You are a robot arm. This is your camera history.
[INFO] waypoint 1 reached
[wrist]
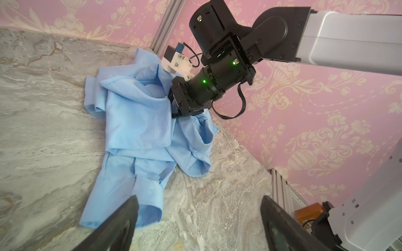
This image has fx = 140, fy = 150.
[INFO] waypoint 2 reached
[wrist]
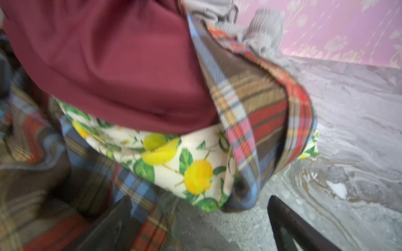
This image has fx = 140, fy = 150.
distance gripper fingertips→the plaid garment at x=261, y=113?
The fingertips are 2.7 inches from the plaid garment at x=261, y=113.
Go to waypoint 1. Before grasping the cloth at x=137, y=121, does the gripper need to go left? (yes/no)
yes
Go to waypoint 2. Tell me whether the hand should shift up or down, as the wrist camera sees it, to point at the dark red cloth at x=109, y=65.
I'd say up.
